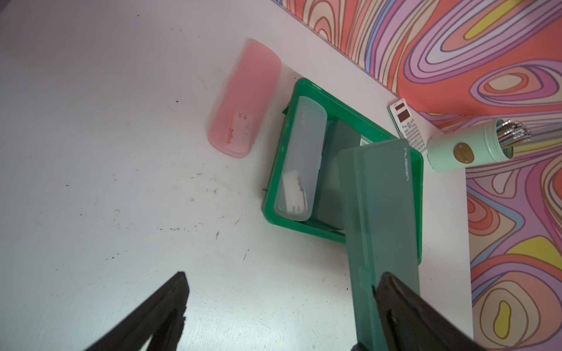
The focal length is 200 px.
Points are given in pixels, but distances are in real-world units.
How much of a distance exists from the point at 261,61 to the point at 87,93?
267 millimetres

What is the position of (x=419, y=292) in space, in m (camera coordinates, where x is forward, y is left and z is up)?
(0.193, -0.135, -0.111)

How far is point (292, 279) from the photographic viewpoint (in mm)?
346

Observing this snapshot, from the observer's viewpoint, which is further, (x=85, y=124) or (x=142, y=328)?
(x=85, y=124)

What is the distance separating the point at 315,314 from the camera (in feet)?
1.160

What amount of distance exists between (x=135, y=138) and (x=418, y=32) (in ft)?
2.005

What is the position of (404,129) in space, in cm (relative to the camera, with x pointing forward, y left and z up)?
(55.0, -34.3, 11.3)

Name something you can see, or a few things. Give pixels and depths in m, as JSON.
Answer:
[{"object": "pink case", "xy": [243, 103], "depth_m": 0.341}]

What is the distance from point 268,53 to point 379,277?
15.32 inches

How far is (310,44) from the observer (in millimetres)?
461

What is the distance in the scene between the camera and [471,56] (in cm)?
47.4

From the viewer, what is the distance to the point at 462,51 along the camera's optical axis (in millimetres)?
470

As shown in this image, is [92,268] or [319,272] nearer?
[92,268]

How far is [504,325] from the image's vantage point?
1.821ft

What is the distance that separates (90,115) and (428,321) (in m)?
0.378

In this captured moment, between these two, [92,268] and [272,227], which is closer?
[92,268]

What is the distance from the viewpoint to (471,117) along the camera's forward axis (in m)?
0.629

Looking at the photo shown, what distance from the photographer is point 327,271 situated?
0.380 m
